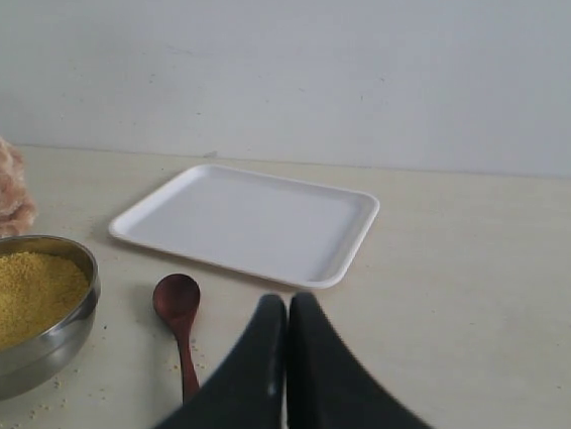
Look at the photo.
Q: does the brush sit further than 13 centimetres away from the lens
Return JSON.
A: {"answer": null}
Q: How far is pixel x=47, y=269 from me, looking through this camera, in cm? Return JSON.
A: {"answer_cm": 40.8}
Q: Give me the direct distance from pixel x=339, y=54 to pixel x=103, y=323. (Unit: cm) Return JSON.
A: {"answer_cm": 40.4}
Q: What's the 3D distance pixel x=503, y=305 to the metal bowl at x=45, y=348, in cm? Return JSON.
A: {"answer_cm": 35.8}
